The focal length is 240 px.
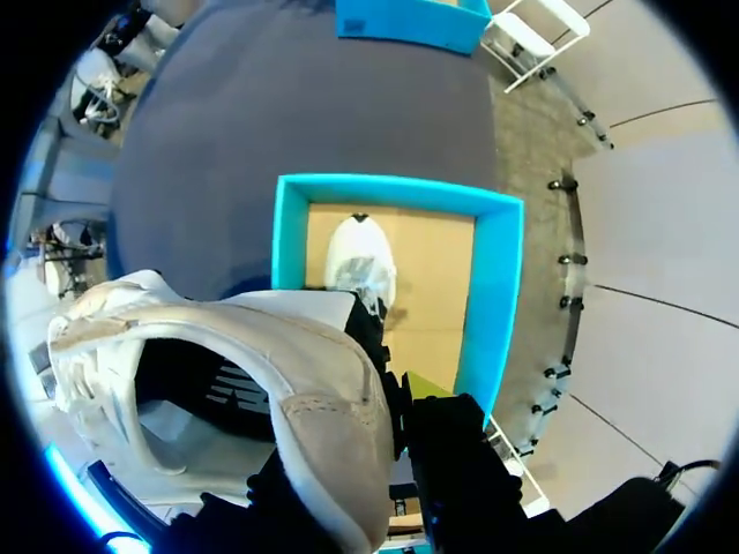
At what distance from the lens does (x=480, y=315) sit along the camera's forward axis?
0.37m

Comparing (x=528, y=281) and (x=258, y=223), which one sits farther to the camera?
(x=528, y=281)

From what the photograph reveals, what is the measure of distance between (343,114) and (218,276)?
37.1 centimetres

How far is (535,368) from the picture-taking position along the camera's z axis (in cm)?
141.0

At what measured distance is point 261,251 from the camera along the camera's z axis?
14.83 inches

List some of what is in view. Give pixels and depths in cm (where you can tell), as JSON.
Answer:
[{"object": "shoebox", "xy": [499, 290], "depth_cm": 32.1}, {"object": "shoe", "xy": [232, 359]}]

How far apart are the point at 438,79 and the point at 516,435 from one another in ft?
7.41

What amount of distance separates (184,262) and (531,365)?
1854 mm

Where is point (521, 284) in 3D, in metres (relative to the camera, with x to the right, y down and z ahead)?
(0.804, 0.003, 1.290)

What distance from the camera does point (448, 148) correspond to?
38.3cm

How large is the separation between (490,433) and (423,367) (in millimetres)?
1557

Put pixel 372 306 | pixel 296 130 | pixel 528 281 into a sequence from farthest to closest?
pixel 528 281 → pixel 296 130 → pixel 372 306

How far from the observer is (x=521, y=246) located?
10.89 inches

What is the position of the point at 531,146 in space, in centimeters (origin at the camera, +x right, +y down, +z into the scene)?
(93.0, -88.2, 116.4)

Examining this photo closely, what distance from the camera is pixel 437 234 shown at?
0.40 m

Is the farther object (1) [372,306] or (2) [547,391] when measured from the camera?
(2) [547,391]

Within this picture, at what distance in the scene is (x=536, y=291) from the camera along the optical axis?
1311mm

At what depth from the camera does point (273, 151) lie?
35.1 cm
